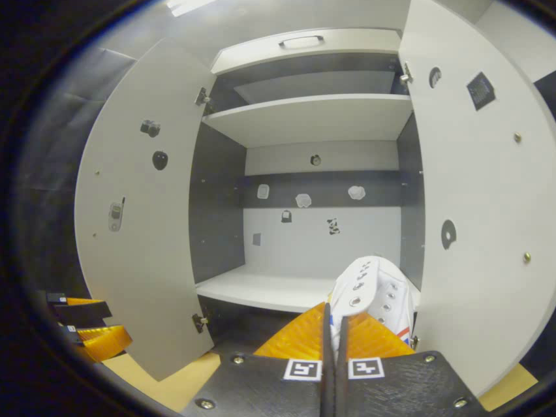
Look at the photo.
If I'm looking through this camera, how far away is the surface at 504,290? Report lengths in cm. A rough figure will do. Write numbers in words.
seven centimetres
Distance of the surface at 344,145 from camera < 100 centimetres? Return a boolean.
true
Estimate the distance from the camera to the surface at 215,77. Report lengths in cm. A rough figure will do. Write numbers in words.
forty-five centimetres
camera to the surface at 440,72 distance pls
Report lengths in cm. A rough figure will do. Write numbers in words.
fifteen centimetres
